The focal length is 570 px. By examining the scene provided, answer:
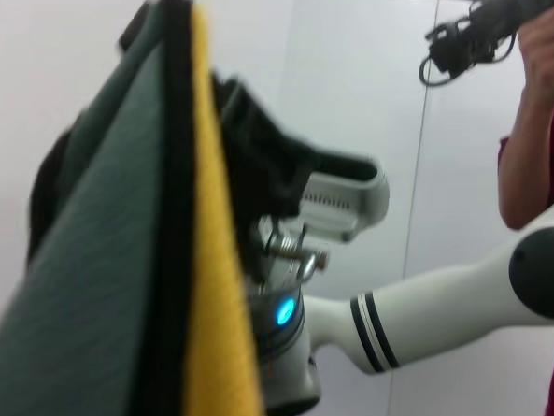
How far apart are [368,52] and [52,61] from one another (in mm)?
490

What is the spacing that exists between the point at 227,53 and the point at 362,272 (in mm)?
387

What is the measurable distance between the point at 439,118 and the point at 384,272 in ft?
0.895

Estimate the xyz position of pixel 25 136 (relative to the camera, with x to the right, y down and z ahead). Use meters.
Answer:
(-0.316, -0.089, 0.714)

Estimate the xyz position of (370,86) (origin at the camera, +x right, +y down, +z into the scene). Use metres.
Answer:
(0.151, -0.197, 0.934)

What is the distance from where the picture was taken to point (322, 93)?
0.912m

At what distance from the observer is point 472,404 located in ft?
3.051

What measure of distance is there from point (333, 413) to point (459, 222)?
14.40 inches

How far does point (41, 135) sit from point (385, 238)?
52.4 centimetres

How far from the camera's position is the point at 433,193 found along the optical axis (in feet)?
3.044

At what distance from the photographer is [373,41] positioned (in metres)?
0.949

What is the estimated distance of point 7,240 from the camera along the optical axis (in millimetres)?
696

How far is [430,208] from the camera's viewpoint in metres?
0.923

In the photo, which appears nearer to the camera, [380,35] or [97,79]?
[97,79]

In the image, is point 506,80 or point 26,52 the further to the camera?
point 506,80

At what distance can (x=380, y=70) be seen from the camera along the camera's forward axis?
943 mm

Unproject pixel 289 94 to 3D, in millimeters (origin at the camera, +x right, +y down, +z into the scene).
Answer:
(19, -178, 896)

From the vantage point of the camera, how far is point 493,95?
976mm

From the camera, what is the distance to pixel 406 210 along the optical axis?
91.8 centimetres

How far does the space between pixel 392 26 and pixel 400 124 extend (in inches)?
6.67

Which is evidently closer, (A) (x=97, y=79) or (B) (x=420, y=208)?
(A) (x=97, y=79)
